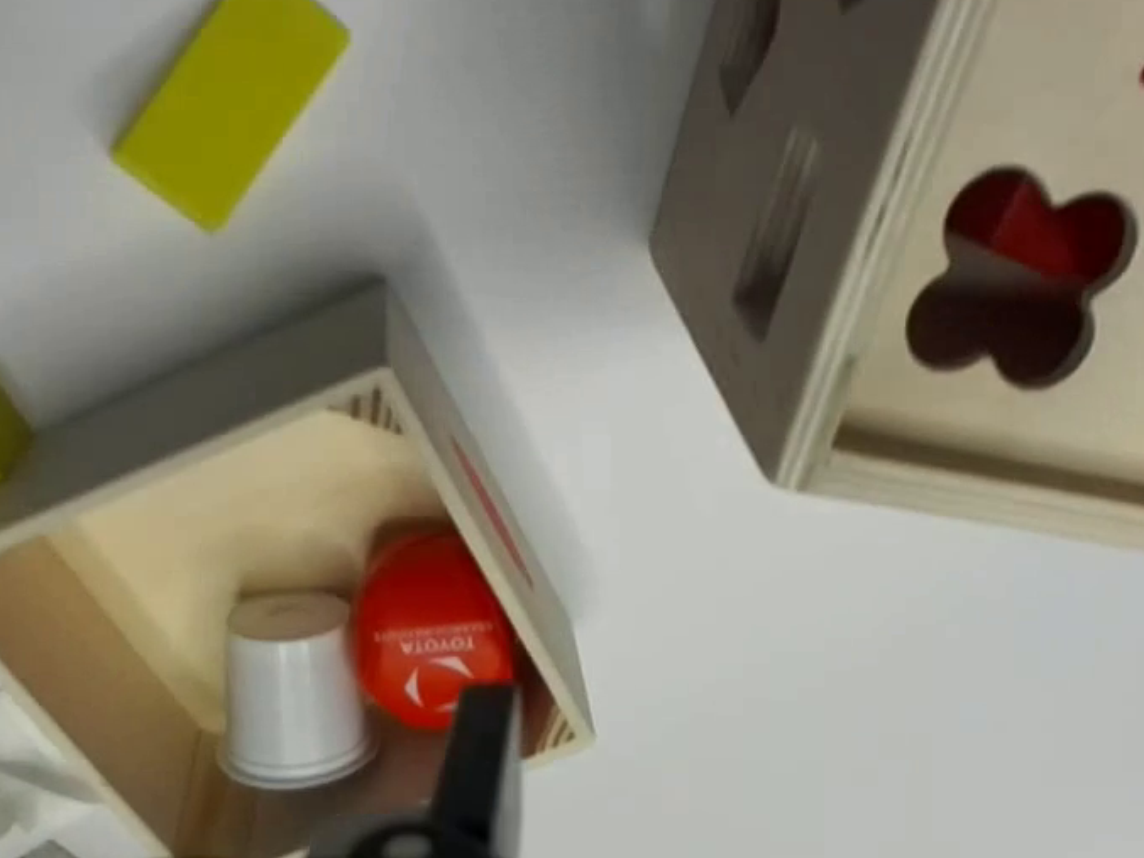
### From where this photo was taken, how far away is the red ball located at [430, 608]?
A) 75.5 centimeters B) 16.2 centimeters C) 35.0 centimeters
C

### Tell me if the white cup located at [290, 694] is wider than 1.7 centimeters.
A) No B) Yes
B

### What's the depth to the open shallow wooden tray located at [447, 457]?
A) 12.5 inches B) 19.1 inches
A

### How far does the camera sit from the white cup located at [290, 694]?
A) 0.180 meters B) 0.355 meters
B

